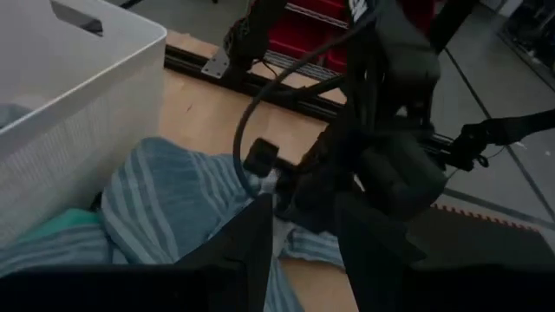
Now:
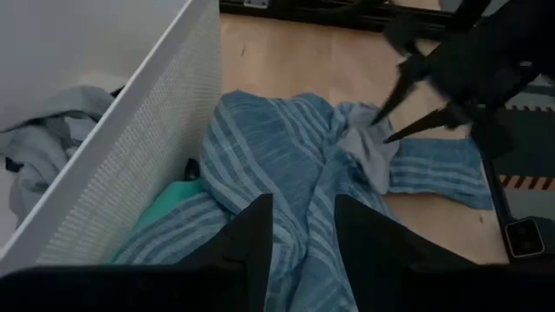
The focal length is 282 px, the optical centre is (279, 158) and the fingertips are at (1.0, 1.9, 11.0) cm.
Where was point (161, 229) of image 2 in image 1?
[32, 247]
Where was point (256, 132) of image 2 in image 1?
[166, 176]
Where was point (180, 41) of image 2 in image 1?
[113, 83]
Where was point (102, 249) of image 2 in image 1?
out of view
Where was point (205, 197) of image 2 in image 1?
[97, 227]
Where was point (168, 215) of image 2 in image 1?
[48, 236]
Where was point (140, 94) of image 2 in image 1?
[53, 119]
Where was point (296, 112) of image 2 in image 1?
[213, 167]
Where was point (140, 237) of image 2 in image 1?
[4, 252]
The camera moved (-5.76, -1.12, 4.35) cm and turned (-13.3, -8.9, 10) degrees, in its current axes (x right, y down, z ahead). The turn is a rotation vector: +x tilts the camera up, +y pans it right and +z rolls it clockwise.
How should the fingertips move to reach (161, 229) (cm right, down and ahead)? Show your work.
In image 1: (32, 247)
Lens distortion: small
With the camera's turn undone = (32, 247) rotated by (13.3, 8.9, -10) degrees = (121, 205)
Parallax in x = 121 - 161 = -40 px
Pixels from centre = 121 - 279 = -158 px
Depth = (focal length · move right - pixels from centre · move ahead) / parallax = (282 · (-5.76) - (-158) · 4.35) / (-40) = (-1624.32 - (-687.3)) / (-40) = -937.02 / (-40) = 23.4 cm
Right of the camera = (x - centre x) · depth / focal length = (161 - 279) · 23.4 / 282 = -9.8 cm
Down from the camera = (y - centre y) · depth / focal length = (229 - 158) · 23.4 / 282 = 5.9 cm
From the fingertips = (right, down, depth) - fingertips = (-9.8, 5.9, 23.4) - (1.0, 1.9, 11.0) = (-10.8, 4.0, 12.4) cm
If I closed now, would that point be between the fingertips? no
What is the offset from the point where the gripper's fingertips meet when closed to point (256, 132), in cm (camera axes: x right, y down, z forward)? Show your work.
In image 1: (166, 176)
Lens distortion: small
With the camera's turn undone = (166, 176) rotated by (13.3, 8.9, -10) degrees = (213, 126)
Parallax in x = 213 - 256 = -43 px
Pixels from centre = 213 - 279 = -66 px
Depth = (focal length · move right - pixels from centre · move ahead) / parallax = (282 · (-5.76) - (-66) · 4.35) / (-43) = (-1624.32 - (-287.1)) / (-43) = -1337.22 / (-43) = 31.1 cm
Right of the camera = (x - centre x) · depth / focal length = (256 - 279) · 31.1 / 282 = -2.5 cm
Down from the camera = (y - centre y) · depth / focal length = (132 - 158) · 31.1 / 282 = -2.9 cm
From the fingertips = (right, down, depth) - fingertips = (-2.5, -2.9, 31.1) - (1.0, 1.9, 11.0) = (-3.5, -4.8, 20.1) cm
If I closed now, would that point be between the fingertips? no
